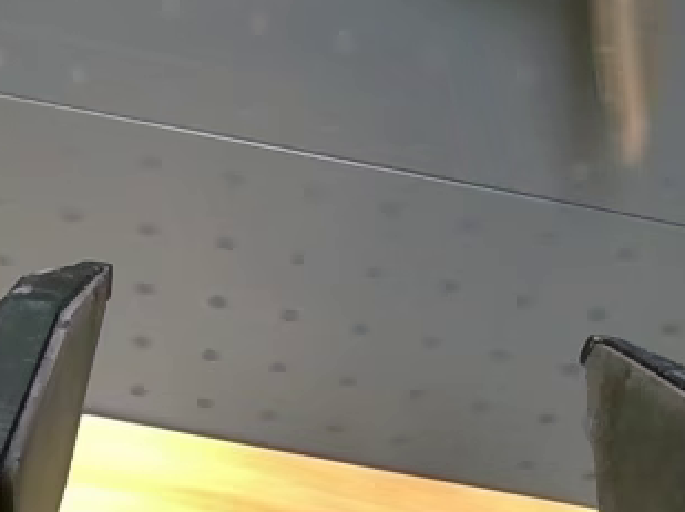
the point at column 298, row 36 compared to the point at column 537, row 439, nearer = The point at column 298, row 36.
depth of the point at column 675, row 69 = 22.8 cm.
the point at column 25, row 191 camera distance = 26.1 cm.
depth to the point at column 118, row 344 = 29.5 cm.
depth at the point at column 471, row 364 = 29.1 cm.
